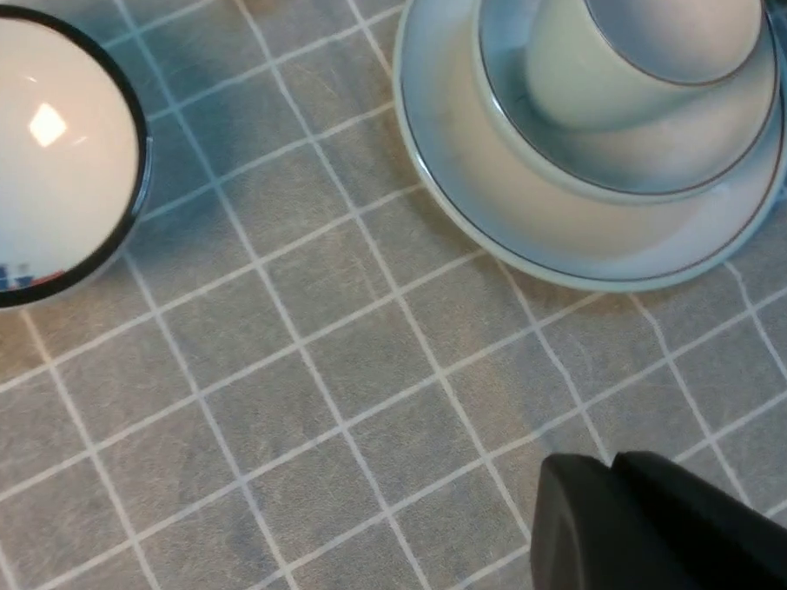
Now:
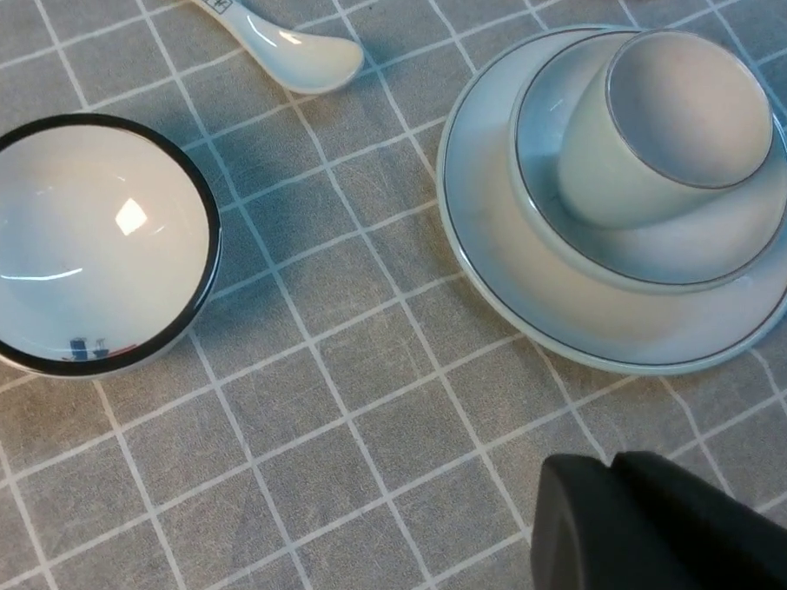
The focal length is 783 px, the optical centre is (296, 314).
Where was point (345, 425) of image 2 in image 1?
[297, 352]
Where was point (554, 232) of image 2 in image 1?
[521, 138]
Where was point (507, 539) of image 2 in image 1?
[467, 465]
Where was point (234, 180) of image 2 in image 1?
[168, 81]
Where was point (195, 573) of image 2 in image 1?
[141, 511]
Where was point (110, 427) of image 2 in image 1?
[42, 360]
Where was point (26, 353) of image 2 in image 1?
out of view
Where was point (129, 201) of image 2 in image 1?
[45, 107]
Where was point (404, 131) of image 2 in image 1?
[357, 22]
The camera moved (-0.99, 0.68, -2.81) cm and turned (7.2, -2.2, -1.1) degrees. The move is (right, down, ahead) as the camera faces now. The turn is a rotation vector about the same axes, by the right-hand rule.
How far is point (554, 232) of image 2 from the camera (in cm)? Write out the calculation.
Match in image 1: (521, 138)
Lens distortion: small
Without the rotation = (521, 138) rotated by (-7.2, 2.2, 1.1) degrees = (552, 242)
Disparity in y = 242 − 232 = 10 px
Pixels from centre = 242 − 314 = -72 px
Depth = (focal length × move down − pixels from centre × move ahead) ÷ disparity = (783 × 0.68 − (-72) × (-2.81)) ÷ 10 = (532.44 − 202.32) ÷ 10 = 330.12 ÷ 10 = 33.0 cm
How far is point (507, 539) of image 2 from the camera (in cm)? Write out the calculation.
Match in image 1: (467, 465)
Lens distortion: small
Without the rotation = (467, 465) rotated by (-7.2, 2.2, 1.1) degrees = (501, 576)
Disparity in y = 576 − 539 = 37 px
Pixels from centre = 576 − 314 = 262 px
Depth = (focal length × move down − pixels from centre × move ahead) ÷ disparity = (783 × 0.68 − 262 × (-2.81)) ÷ 37 = (532.44 − (-736.22)) ÷ 37 = 1268.66 ÷ 37 = 34.3 cm
